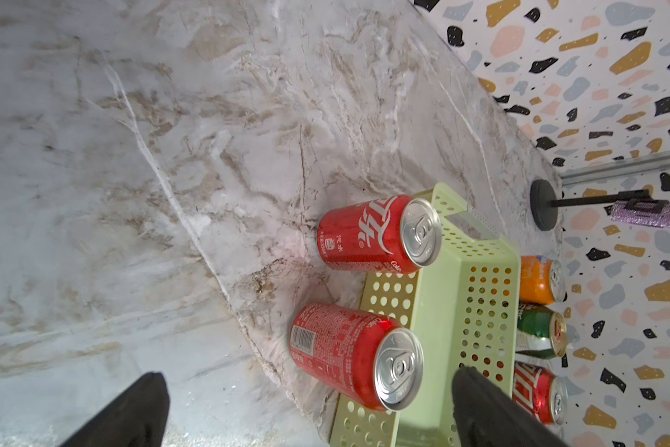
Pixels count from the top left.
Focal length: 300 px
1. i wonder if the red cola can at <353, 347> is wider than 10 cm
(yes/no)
No
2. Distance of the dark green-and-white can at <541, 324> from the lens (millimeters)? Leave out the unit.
379
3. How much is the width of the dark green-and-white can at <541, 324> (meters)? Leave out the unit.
0.064
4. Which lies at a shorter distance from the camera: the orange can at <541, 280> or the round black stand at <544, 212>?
orange can
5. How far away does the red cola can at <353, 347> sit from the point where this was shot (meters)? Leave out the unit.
0.228
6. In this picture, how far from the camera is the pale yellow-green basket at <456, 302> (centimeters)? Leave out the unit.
43.8
